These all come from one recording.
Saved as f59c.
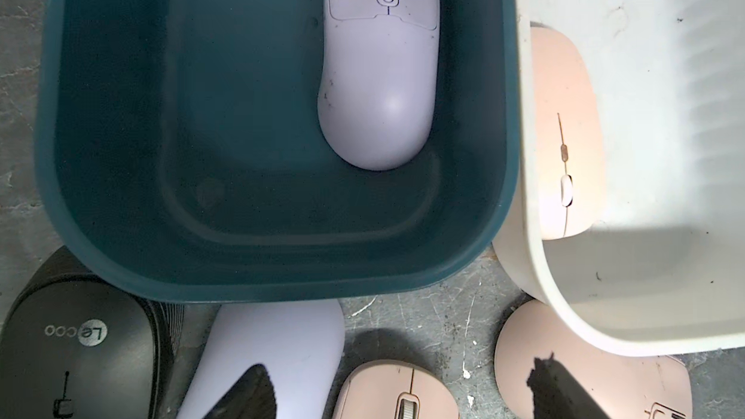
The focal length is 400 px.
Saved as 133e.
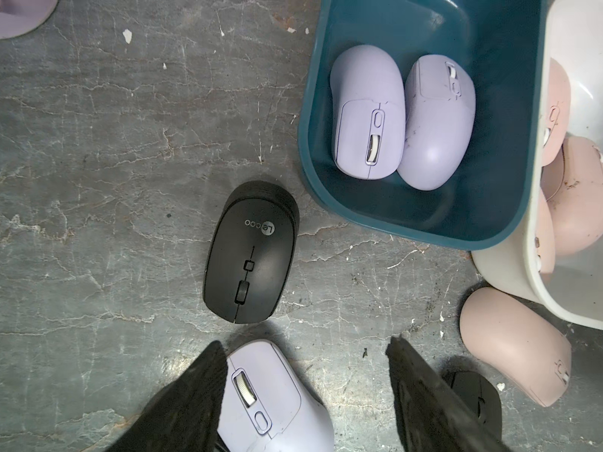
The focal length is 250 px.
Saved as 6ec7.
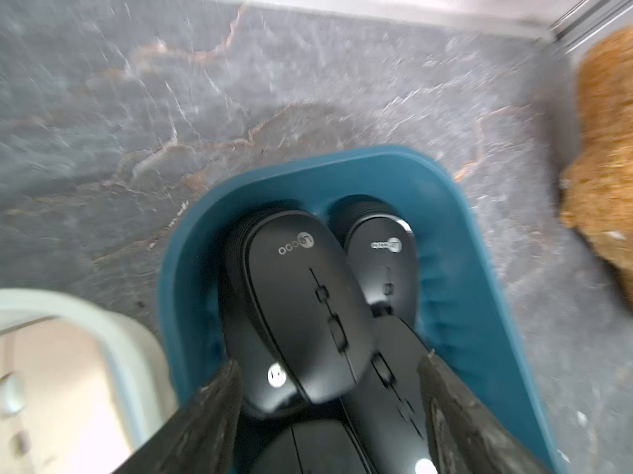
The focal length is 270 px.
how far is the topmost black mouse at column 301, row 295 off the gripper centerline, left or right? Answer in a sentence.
It's 14 millimetres to the left.

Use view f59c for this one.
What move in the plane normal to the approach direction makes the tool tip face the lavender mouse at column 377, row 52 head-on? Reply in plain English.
Needs 12 millimetres to the left and 49 millimetres up to point at the lavender mouse at column 377, row 52.

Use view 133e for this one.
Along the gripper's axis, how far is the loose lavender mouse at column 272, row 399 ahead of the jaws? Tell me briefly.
Approximately 35 millimetres.

